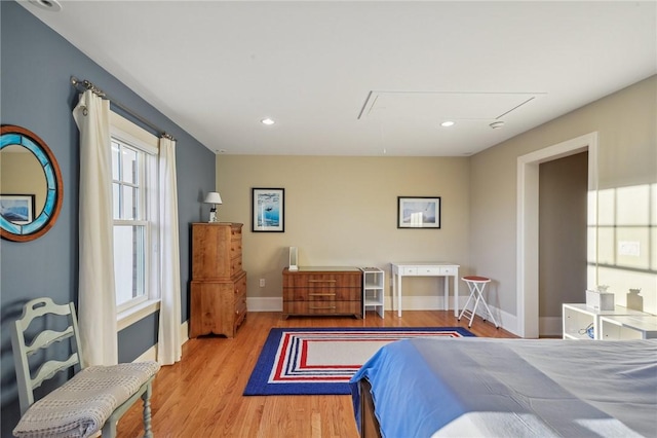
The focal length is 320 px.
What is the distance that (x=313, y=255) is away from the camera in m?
5.16

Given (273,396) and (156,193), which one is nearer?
(273,396)

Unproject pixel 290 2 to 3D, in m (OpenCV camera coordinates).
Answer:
(-0.19, -1.07, 1.57)

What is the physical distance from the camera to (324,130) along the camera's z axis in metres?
3.74

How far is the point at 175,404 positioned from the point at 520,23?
3421mm

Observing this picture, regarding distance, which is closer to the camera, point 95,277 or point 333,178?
point 95,277

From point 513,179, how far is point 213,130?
150 inches

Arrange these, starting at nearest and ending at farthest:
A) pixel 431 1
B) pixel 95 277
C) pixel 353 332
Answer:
pixel 431 1
pixel 95 277
pixel 353 332

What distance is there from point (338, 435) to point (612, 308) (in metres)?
2.35

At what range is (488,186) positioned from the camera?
4719mm

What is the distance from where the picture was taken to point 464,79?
2.43 m

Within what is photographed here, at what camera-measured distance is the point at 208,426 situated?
216cm

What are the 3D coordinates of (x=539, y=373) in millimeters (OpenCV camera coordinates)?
(864, 633, 1296)

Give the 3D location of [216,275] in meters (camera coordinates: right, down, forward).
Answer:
(-1.37, 0.68, 3.86)

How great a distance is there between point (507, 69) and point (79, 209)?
3042 millimetres

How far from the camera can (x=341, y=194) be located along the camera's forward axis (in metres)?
5.18

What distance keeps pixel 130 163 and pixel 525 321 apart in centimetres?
468

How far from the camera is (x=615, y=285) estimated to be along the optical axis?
265cm

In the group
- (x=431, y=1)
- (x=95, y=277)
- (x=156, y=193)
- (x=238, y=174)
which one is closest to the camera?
(x=431, y=1)

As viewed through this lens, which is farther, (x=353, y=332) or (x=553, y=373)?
(x=353, y=332)

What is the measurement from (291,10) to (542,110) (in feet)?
8.84

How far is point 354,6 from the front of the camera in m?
1.60

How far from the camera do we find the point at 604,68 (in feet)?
7.33
